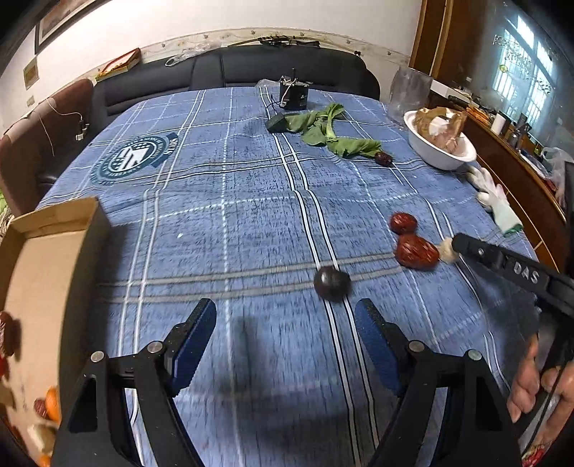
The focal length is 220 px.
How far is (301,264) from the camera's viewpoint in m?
0.169

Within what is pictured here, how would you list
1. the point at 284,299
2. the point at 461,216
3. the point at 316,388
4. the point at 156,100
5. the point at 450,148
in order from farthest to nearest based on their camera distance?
the point at 156,100, the point at 450,148, the point at 461,216, the point at 284,299, the point at 316,388

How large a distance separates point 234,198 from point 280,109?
0.268 m

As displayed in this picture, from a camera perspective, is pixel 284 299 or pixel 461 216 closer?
pixel 284 299

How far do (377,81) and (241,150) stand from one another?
4.682 feet

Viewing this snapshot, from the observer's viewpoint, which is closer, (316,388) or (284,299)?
(316,388)

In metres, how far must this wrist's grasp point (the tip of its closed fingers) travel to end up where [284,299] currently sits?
0.022

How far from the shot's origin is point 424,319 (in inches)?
5.70

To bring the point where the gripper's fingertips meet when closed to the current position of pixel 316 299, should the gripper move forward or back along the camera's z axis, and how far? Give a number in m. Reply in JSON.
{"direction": "forward", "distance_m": 0.023}

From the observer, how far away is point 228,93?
1.411 ft

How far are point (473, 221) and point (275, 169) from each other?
277 mm

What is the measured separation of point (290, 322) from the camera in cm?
14.1

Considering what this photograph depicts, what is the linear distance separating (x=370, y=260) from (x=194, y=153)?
0.248m

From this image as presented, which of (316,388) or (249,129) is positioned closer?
(316,388)

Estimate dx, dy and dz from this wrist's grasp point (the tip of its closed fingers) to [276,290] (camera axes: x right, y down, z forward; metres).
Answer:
(-0.006, 0.000, 0.025)

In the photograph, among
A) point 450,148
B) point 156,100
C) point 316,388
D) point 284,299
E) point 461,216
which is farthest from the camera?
point 156,100

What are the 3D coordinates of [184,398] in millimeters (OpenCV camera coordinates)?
(-63, 97, 101)

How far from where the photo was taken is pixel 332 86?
977 millimetres

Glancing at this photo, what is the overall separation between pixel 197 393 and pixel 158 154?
29.6 centimetres

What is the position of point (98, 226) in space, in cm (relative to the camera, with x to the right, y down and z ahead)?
(-16.6, -1.4, 14.3)

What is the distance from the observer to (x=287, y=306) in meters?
0.148

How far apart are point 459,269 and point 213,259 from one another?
9.34 inches

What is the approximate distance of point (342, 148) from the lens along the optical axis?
0.865 feet

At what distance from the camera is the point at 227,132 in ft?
0.980

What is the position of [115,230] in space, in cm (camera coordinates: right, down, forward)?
(-17.1, -1.1, 17.3)

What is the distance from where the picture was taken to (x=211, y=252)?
17.0cm

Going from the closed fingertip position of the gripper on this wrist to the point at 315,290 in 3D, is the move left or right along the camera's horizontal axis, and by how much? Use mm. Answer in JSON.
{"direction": "right", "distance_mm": 21}
